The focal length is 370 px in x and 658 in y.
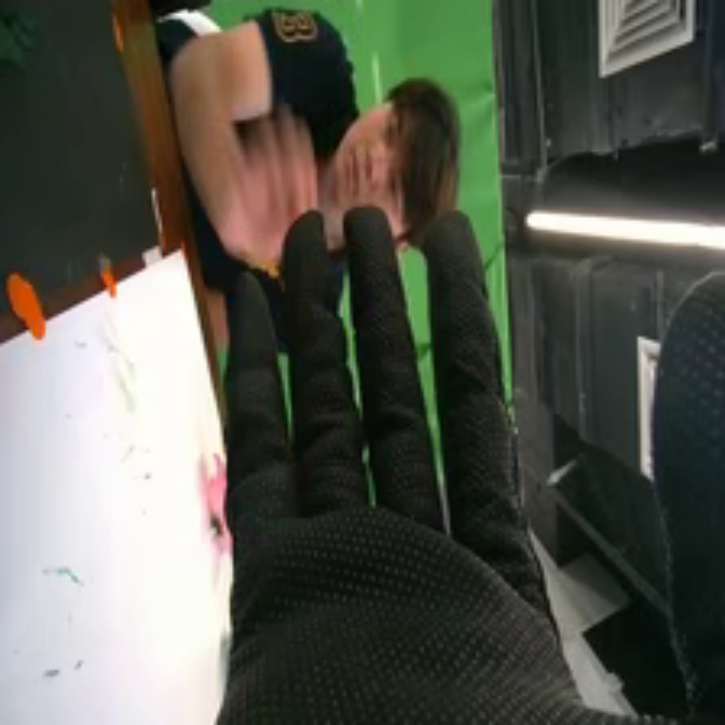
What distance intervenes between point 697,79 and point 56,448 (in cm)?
198.1

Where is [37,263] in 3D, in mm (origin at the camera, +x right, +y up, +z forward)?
(-180, 30, 199)

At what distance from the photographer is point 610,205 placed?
1.785 metres

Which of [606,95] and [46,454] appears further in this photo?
[606,95]

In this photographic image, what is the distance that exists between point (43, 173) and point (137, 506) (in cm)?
13.3

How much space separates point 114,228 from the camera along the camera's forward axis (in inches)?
11.44

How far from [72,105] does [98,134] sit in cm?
3.0

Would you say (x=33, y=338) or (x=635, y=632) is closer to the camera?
(x=33, y=338)

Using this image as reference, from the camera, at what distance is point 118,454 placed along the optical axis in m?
0.247

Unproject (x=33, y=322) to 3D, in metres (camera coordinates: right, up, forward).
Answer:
(-0.174, 0.011, 0.190)

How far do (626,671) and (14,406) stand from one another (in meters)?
2.509

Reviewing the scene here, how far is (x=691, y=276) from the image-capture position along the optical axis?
146.1 cm

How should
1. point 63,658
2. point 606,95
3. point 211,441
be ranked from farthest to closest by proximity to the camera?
point 606,95 → point 211,441 → point 63,658

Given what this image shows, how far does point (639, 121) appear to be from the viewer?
1.615 metres

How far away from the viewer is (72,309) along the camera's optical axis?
223mm

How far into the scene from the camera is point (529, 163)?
227.5cm

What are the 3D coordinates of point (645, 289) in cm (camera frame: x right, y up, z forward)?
(127.5, 18.1, 165.2)

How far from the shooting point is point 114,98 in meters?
0.330

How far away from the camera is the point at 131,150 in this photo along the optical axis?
348 mm

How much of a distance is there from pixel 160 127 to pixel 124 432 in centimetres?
28.2

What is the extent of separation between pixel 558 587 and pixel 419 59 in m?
2.075

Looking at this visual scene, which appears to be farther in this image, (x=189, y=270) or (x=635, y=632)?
(x=635, y=632)

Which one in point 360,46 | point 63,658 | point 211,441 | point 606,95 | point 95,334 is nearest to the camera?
point 63,658
